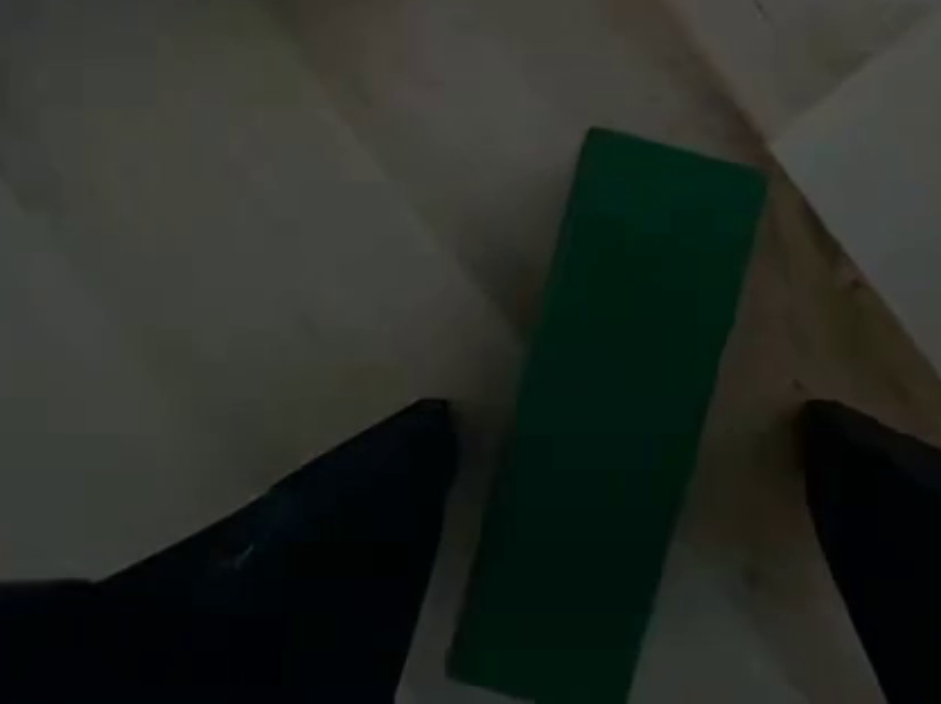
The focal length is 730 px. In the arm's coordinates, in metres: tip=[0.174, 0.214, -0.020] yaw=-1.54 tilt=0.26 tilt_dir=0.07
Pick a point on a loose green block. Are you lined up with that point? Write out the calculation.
Loose green block: at (608, 411)
Where the gripper would land: (629, 424)
Error right in the image ≈ -0.004 m
Error up in the image ≈ 0.006 m
Image right, in the arm's axes = (cos(yaw), sin(yaw)) = (cos(-1.54), sin(-1.54)) = (0.031, -1.000)
Image up, in the arm's axes = (-sin(yaw), cos(yaw)) = (1.000, 0.031)
Move = error right × image right + error up × image up = -0.004 × (0.031, -1.000) + 0.006 × (1.000, 0.031) = (0.006, 0.004) m
Target = tip + move = (0.174, 0.214) + (0.006, 0.004) = (0.180, 0.218) m
Distance to move = √(0.006² + 0.004²) = 0.007 m
Lined up (within 0.02 m)? 0.007 < 0.02, so yes
